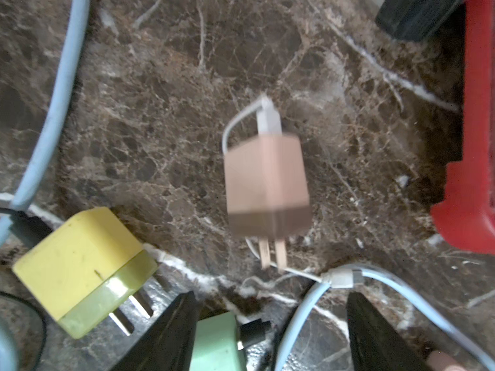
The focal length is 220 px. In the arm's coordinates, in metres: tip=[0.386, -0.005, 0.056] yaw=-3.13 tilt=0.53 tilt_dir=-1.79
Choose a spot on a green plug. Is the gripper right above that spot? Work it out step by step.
Green plug: at (219, 348)
Where the gripper would land: (259, 269)
Gap right in the picture ≈ -0.022 m
Gap up in the picture ≈ -0.029 m
Picture right, in the arm's axes = (cos(yaw), sin(yaw)) = (cos(-3.13), sin(-3.13)) = (-1.000, -0.012)
Picture up, in the arm's axes = (-sin(yaw), cos(yaw)) = (0.012, -1.000)
Move = gap right × picture right + gap up × picture up = -0.022 × (-1.000, -0.012) + (-0.029) × (0.012, -1.000) = (0.022, 0.029) m
Target = tip + move = (0.386, -0.005) + (0.022, 0.029) = (0.408, 0.024) m
Length of the move = √(0.022² + 0.029²) = 0.036 m
Lined up (within 0.02 m)? 0.036 ≥ 0.02, so no
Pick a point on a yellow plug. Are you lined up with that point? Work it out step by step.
Yellow plug: at (83, 270)
Where the gripper would land: (259, 269)
Gap right in the picture ≈ -0.085 m
Gap up in the picture ≈ 0.012 m
Picture right, in the arm's axes = (cos(yaw), sin(yaw)) = (cos(-3.13), sin(-3.13)) = (-1.000, -0.012)
Picture up, in the arm's axes = (-sin(yaw), cos(yaw)) = (0.012, -1.000)
Move = gap right × picture right + gap up × picture up = -0.085 × (-1.000, -0.012) + 0.012 × (0.012, -1.000) = (0.085, -0.011) m
Target = tip + move = (0.386, -0.005) + (0.085, -0.011) = (0.471, -0.016) m
Length of the move = √(0.085² + (-0.011)²) = 0.086 m
Lined up (within 0.02 m)? 0.086 ≥ 0.02, so no
